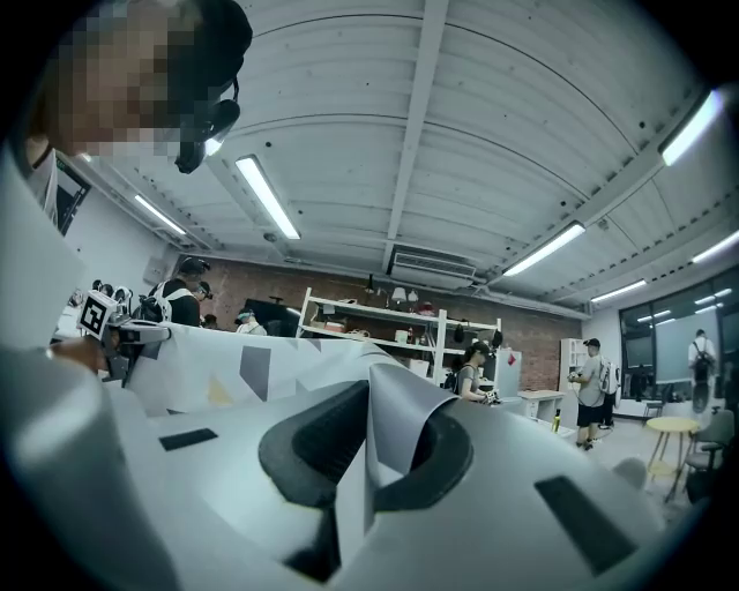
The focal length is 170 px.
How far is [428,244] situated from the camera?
236.8 centimetres

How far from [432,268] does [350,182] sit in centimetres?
161.2

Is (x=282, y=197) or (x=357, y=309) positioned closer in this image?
(x=282, y=197)

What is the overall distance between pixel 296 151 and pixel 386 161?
0.857 m

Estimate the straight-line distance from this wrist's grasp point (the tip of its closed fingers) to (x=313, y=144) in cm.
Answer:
186.8

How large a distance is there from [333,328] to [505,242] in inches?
103.99

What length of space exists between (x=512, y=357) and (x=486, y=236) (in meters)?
1.911

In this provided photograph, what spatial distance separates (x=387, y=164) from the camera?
4.536 ft

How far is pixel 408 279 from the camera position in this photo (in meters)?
3.045

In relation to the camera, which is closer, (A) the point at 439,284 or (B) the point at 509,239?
(B) the point at 509,239

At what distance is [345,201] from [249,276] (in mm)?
2677

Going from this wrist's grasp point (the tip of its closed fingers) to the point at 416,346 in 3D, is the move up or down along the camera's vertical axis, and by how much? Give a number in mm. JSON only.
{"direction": "down", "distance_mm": 658}

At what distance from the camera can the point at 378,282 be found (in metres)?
3.231

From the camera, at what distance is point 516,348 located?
112.19 inches

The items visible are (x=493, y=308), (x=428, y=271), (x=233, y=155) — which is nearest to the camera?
(x=233, y=155)

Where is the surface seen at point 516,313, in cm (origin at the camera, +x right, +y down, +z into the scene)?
(302.0, 40.3, 305.0)

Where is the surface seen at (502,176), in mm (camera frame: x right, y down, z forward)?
(1185, -1070, 1191)

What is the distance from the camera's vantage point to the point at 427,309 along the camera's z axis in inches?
98.73

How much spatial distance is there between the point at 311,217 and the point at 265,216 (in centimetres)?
79.4

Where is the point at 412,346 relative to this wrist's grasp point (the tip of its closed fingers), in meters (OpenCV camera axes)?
(0.558, 0.656, 2.170)

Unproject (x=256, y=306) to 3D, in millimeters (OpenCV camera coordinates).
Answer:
(-1937, 209, 2664)

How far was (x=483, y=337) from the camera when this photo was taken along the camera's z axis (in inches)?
102.98

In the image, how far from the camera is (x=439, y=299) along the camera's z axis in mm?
3115

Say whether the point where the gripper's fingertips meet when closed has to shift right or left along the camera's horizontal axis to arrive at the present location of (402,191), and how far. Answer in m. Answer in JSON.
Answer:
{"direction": "right", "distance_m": 0.280}

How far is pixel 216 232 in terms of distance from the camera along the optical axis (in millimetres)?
2863

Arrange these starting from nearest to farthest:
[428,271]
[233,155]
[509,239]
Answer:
1. [233,155]
2. [509,239]
3. [428,271]

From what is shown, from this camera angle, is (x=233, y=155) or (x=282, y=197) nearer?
(x=233, y=155)
